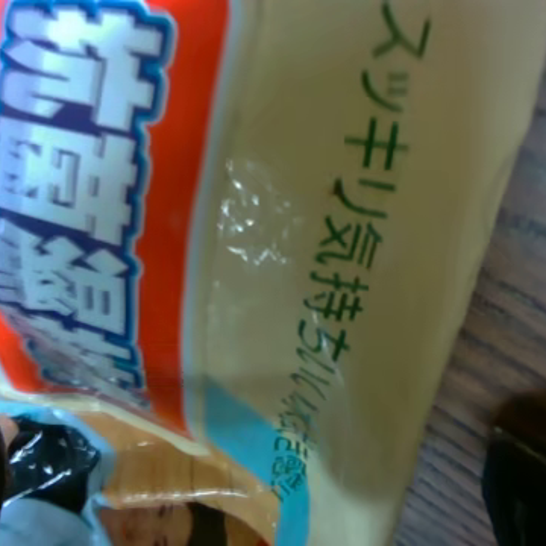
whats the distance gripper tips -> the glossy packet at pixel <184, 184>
It measures 6cm.
